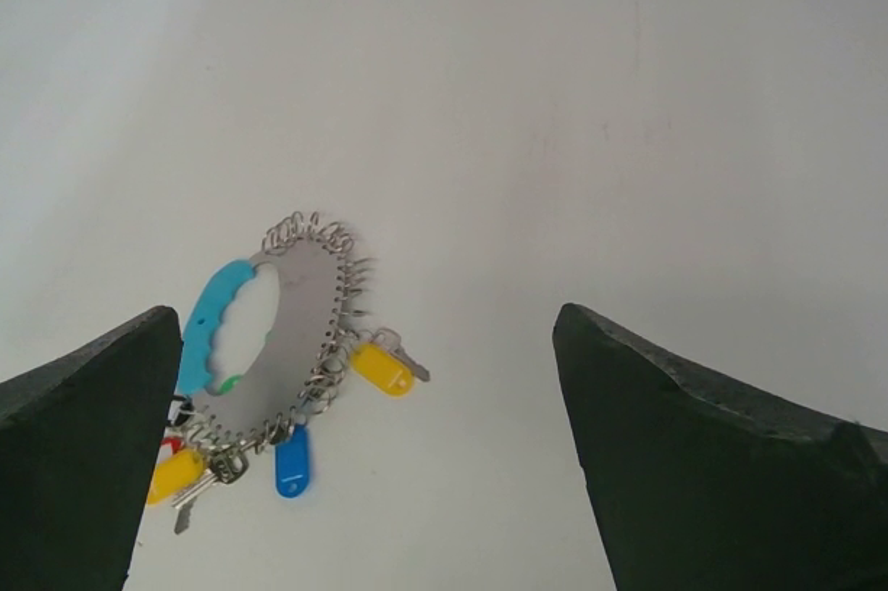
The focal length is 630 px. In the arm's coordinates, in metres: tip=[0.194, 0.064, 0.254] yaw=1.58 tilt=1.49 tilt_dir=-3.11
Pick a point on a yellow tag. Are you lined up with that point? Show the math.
Yellow tag: at (374, 362)
Where the gripper would land if it went straight down: (462, 517)
Error right in the image ≈ -0.051 m
Error up in the image ≈ 0.099 m
Image right, in the arm's axes = (cos(yaw), sin(yaw)) = (cos(1.58), sin(1.58)) = (-0.009, 1.000)
Image up, in the arm's axes = (-sin(yaw), cos(yaw)) = (-1.000, -0.009)
Move = error right * image right + error up * image up = -0.051 * (-0.009, 1.000) + 0.099 * (-1.000, -0.009) = (-0.099, -0.052) m
Target = tip + move = (0.194, 0.064) + (-0.099, -0.052) = (0.095, 0.012) m
Distance to move = sqrt((-0.099)^2 + (-0.052)^2) = 0.112 m
Lined up (within 0.02 m)? 0.112 >= 0.02, so no
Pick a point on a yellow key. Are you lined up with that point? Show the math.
Yellow key: at (181, 468)
Where the gripper would land if it went straight down: (462, 517)
Error right in the image ≈ -0.181 m
Error up in the image ≈ 0.037 m
Image right, in the arm's axes = (cos(yaw), sin(yaw)) = (cos(1.58), sin(1.58)) = (-0.009, 1.000)
Image up, in the arm's axes = (-sin(yaw), cos(yaw)) = (-1.000, -0.009)
Move = error right * image right + error up * image up = -0.181 * (-0.009, 1.000) + 0.037 * (-1.000, -0.009) = (-0.035, -0.181) m
Target = tip + move = (0.194, 0.064) + (-0.035, -0.181) = (0.159, -0.117) m
Distance to move = sqrt((-0.035)^2 + (-0.181)^2) = 0.184 m
Lined up (within 0.02 m)? 0.184 >= 0.02, so no
